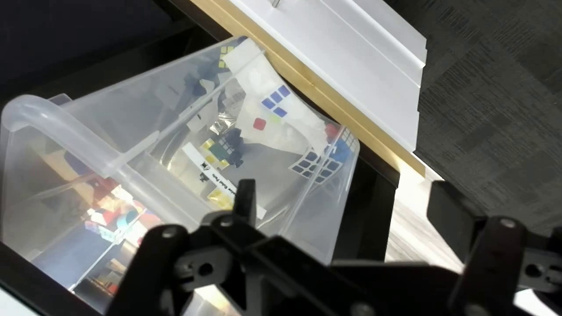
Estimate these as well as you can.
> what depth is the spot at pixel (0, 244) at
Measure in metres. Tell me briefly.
The z-distance from the camera to the spot at pixel (0, 244) is 0.204 metres.
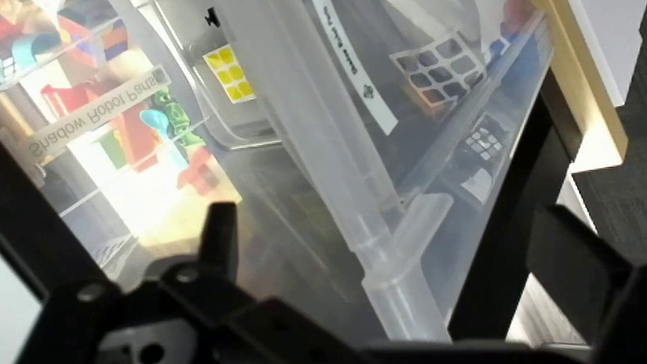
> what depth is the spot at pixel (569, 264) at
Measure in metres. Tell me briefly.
The z-distance from the camera to the spot at pixel (569, 264) is 0.146 metres.
